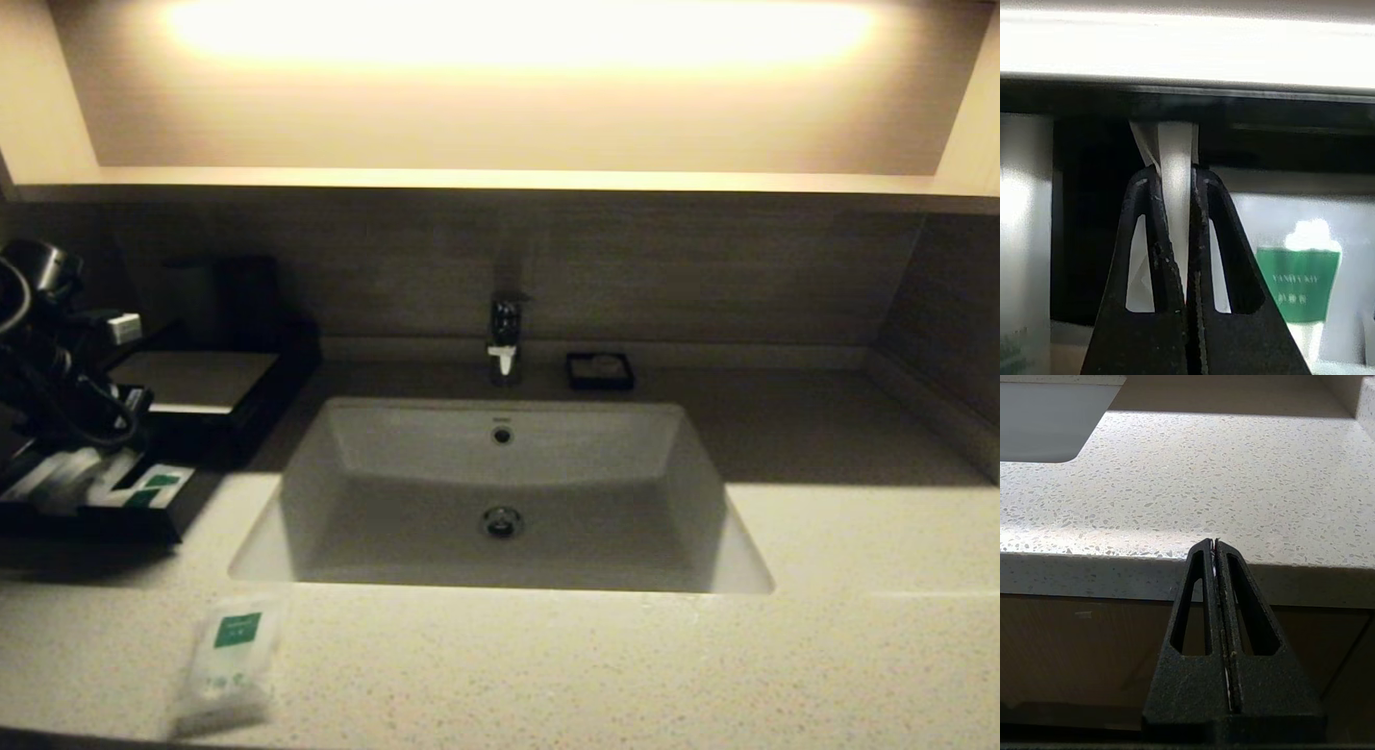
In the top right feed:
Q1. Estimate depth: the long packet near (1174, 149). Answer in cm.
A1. about 12.0cm

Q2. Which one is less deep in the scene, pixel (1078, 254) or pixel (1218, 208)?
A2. pixel (1218, 208)

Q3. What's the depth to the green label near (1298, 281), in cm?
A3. about 15.1cm

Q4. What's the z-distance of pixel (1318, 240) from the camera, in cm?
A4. about 15.1cm

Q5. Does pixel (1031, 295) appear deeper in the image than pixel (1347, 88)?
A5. yep

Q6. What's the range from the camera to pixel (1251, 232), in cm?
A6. about 14.8cm

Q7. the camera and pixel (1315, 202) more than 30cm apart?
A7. nope

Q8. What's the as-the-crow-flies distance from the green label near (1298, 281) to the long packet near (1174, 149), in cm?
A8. about 6.7cm

